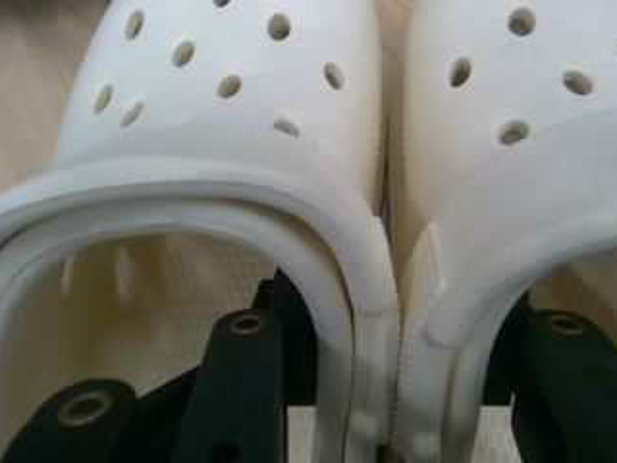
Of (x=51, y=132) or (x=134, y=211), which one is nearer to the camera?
(x=134, y=211)

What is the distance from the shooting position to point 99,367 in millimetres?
112

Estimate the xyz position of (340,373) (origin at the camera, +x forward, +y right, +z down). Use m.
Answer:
(0.076, 0.006, 0.026)

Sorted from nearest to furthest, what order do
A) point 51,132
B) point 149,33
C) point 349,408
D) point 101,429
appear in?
point 101,429, point 349,408, point 149,33, point 51,132

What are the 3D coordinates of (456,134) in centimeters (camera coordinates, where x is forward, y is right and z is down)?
(8.5, 3.1, -2.0)

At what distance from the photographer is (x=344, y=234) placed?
0.065m

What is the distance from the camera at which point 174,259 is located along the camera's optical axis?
0.471 feet

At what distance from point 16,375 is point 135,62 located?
0.070m

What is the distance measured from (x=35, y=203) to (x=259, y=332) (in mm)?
39

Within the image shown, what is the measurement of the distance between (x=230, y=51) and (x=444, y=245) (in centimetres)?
6.2

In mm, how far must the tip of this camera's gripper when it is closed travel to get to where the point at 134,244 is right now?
78

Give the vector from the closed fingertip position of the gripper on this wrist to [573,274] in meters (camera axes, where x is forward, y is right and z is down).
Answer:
(0.023, 0.072, 0.008)

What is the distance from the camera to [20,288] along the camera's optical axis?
78 millimetres

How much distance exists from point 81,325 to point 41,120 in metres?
0.131

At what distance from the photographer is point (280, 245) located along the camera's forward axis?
6.8cm

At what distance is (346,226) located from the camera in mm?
65

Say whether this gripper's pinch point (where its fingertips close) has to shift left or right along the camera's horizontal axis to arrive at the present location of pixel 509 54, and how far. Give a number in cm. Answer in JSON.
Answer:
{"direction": "right", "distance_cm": 2.4}

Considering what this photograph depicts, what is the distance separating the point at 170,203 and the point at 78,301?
55mm

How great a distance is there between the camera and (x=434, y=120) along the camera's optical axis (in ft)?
0.299

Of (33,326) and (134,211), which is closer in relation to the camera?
(134,211)

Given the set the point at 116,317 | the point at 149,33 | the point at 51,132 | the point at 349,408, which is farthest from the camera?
the point at 51,132

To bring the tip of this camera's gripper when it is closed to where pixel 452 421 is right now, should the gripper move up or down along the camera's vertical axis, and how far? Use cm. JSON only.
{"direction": "down", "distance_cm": 2.8}

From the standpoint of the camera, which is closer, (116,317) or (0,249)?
(0,249)

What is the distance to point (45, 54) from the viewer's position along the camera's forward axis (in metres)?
0.208

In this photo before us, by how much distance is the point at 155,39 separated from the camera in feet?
0.327

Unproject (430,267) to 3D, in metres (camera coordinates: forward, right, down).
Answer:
(0.066, 0.020, 0.006)

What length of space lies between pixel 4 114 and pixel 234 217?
7.49 inches
